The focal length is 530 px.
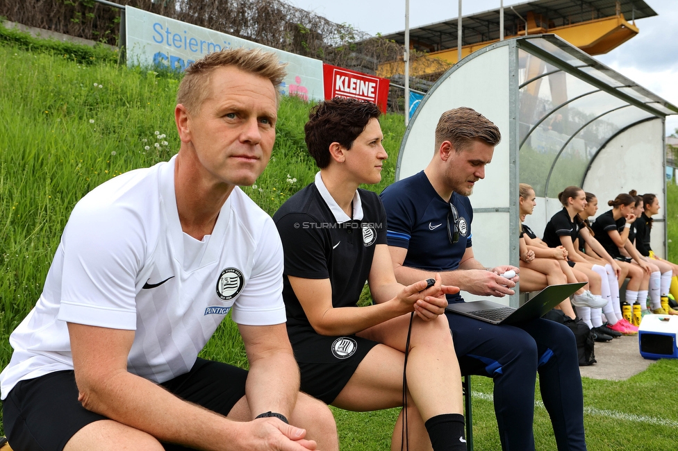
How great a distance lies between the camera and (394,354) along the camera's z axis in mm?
2137

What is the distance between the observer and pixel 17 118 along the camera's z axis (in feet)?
15.5

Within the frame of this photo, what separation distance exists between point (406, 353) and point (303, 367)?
42 cm

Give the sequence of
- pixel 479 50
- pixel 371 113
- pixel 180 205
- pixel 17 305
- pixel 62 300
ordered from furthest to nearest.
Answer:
pixel 479 50 → pixel 17 305 → pixel 371 113 → pixel 180 205 → pixel 62 300

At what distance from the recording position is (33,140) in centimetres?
445

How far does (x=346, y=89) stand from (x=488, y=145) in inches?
258

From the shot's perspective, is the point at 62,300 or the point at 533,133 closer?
the point at 62,300

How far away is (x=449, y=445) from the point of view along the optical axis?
1.88m

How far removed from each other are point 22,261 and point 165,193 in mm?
2332

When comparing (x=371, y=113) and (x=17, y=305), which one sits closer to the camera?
(x=371, y=113)

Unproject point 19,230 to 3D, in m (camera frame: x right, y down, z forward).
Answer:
(-2.16, 0.04, 3.57)

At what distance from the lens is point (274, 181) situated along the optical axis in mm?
6254

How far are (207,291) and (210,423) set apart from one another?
1.37ft

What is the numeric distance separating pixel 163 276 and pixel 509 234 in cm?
417

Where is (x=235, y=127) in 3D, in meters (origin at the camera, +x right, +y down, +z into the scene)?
(-0.31, -0.29, 1.59)

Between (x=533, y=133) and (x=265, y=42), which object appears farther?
(x=265, y=42)

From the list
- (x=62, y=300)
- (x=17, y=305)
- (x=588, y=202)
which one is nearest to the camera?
(x=62, y=300)

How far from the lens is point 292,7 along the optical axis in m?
11.2

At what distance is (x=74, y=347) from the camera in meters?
1.37

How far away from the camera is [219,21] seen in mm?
10117

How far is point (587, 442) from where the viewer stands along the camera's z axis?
3.24m

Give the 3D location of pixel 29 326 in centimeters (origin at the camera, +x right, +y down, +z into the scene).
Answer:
(-93, 30, 159)

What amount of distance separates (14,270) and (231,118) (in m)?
2.45
